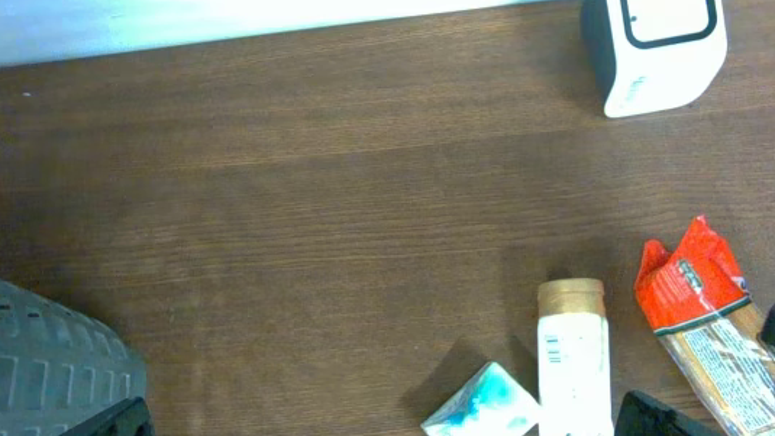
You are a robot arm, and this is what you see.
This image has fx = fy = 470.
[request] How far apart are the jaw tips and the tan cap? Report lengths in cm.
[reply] 29 cm
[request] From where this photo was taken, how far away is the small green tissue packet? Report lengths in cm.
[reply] 33 cm
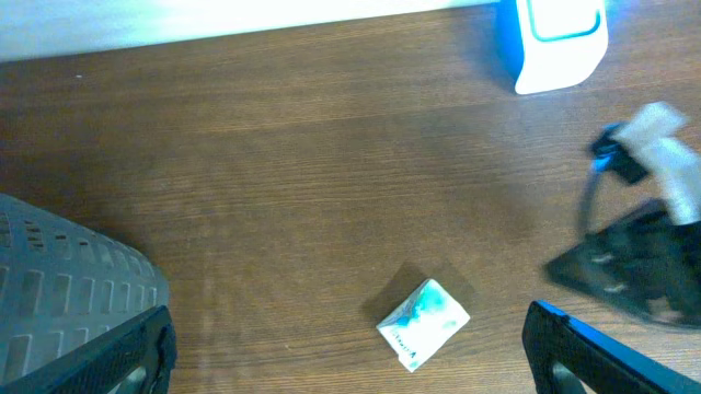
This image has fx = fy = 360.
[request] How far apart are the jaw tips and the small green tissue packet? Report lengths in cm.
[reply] 26 cm
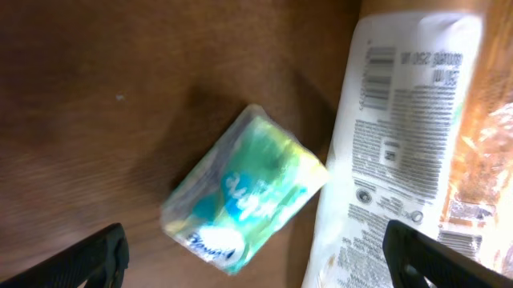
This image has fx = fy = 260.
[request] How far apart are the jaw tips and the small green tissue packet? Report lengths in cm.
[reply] 3 cm
